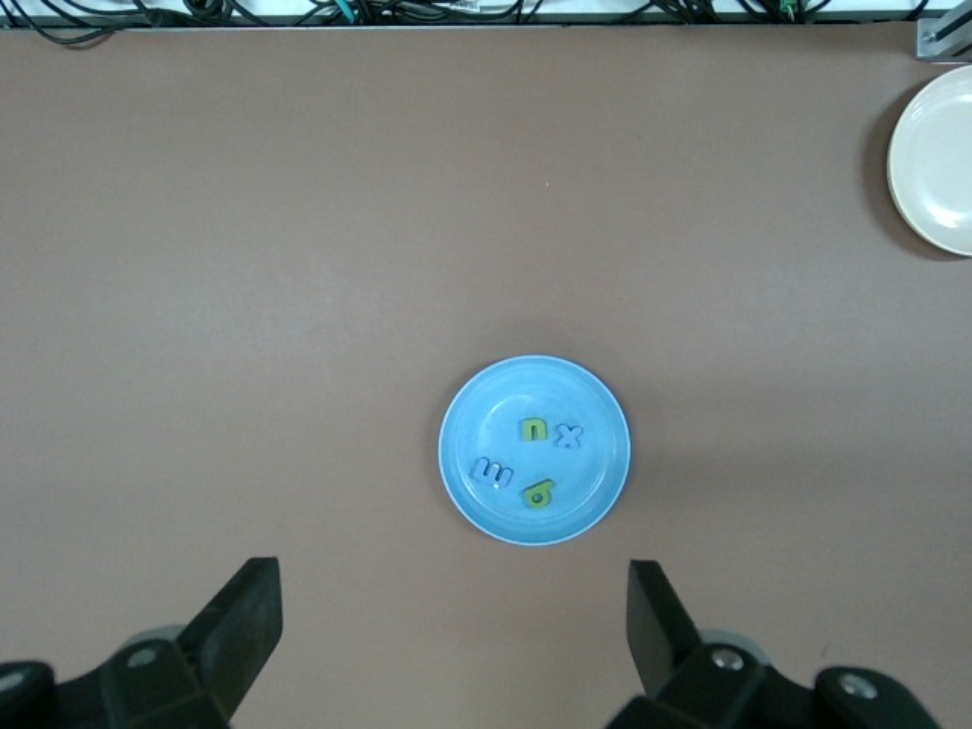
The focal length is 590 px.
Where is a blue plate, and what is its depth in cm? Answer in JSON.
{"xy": [535, 439], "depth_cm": 63.2}
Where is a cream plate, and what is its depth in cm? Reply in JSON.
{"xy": [930, 155], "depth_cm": 62.7}
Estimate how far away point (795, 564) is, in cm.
64.8
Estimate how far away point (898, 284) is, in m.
0.64
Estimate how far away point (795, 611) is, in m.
0.65
